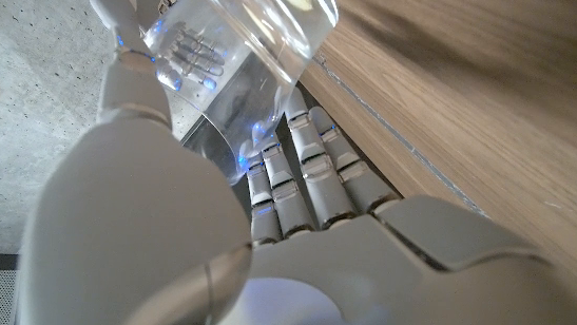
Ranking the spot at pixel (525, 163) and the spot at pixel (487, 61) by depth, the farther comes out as the spot at pixel (525, 163).
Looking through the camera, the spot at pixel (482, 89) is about 15.1 cm away.
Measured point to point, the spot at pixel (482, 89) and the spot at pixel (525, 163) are 5.2 cm apart.
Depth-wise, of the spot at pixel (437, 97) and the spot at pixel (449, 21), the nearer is the spot at pixel (449, 21).
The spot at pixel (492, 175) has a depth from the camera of 20.0 cm.
